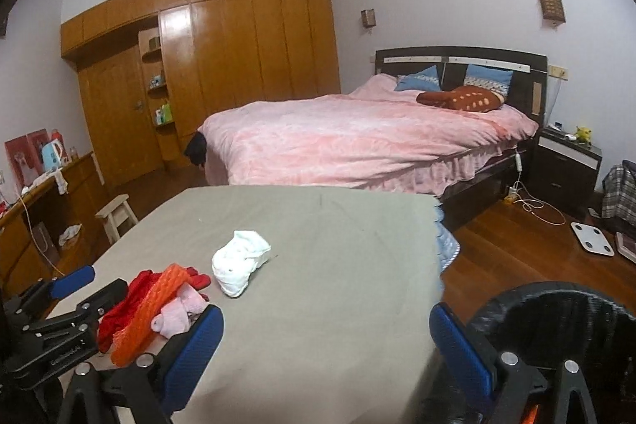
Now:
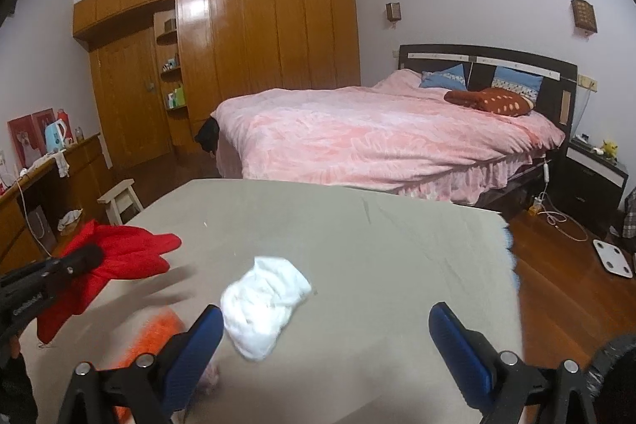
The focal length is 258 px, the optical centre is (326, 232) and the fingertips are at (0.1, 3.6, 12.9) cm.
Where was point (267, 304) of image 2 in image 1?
[241, 258]
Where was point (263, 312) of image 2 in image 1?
[239, 263]
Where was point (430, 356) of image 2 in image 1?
[356, 292]
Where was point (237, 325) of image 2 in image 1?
[222, 272]
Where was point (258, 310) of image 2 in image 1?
[236, 262]
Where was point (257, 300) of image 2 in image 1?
[235, 256]
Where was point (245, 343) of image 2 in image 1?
[226, 283]
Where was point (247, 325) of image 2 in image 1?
[228, 272]
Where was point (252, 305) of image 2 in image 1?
[232, 260]
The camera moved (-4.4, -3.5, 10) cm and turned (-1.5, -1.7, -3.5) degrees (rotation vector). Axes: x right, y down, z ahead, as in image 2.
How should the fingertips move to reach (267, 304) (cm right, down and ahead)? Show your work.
Match in image 1: (241, 258)
Lens distortion: small
Without the rotation = (241, 258) rotated by (1.5, 1.7, 3.5) degrees = (248, 246)
Shift in y = 246 - 304 = -58 px
Pixels from centre = 246 - 232 = 14 px
Depth = (focal length · move down - pixels from centre · move ahead) / shift = (258 · (-3.5) - 14 · 10) / (-58) = (-903 - 140) / (-58) = -1043 / (-58) = 18.0 cm
Right of the camera ≈ -4.3 cm
Down from the camera ≈ 5.3 cm
Offset = (right, down, depth) - fingertips = (-4.3, 5.3, 18.0) - (0.1, 3.6, 12.9) = (-4.4, 1.7, 5.1) cm
Between the fingers? no
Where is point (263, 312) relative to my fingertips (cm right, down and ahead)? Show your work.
Match in image 1: (239, 263)
Lens distortion: small
Without the rotation = (239, 263) rotated by (1.5, 1.7, 3.5) degrees = (246, 251)
Shift in y = 251 - 312 = -61 px
Pixels from centre = 251 - 232 = 19 px
Depth = (focal length · move down - pixels from centre · move ahead) / shift = (258 · (-3.5) - 19 · 10) / (-61) = (-903 - 190) / (-61) = -1093 / (-61) = 17.9 cm
Right of the camera ≈ -4.7 cm
Down from the camera ≈ 5.9 cm
Offset = (right, down, depth) - fingertips = (-4.7, 5.9, 17.9) - (0.1, 3.6, 12.9) = (-4.8, 2.3, 5.0) cm
Between the fingers? no
